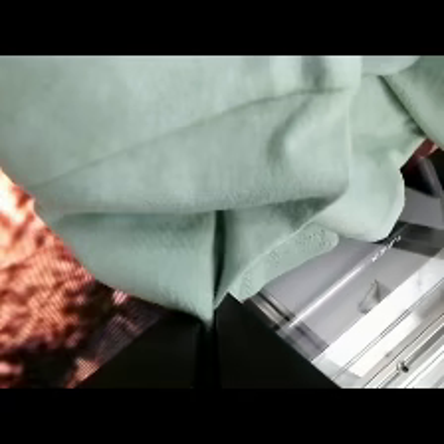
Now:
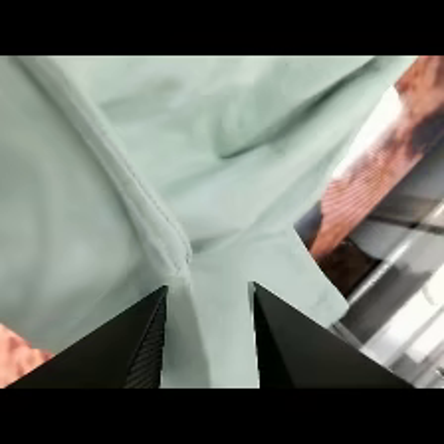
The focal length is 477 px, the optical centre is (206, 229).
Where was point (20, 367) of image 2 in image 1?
[47, 243]
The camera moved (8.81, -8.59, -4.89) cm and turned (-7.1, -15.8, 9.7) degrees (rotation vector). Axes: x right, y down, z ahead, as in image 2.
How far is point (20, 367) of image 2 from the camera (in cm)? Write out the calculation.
Match in image 1: (47, 243)
Lens distortion: small
Without the rotation = (47, 243) rotated by (7.1, 15.8, -9.7) degrees = (183, 199)
Disparity in y = 199 - 367 = -168 px
Pixels from centre = 199 - 229 = -30 px
Depth = (focal length × move down - pixels from centre × move ahead) / disparity = (477 × (-8.59) - (-30) × (-4.89)) / (-168) = (-4097.43 - 146.7) / (-168) = -4244.13 / (-168) = 25.3 cm
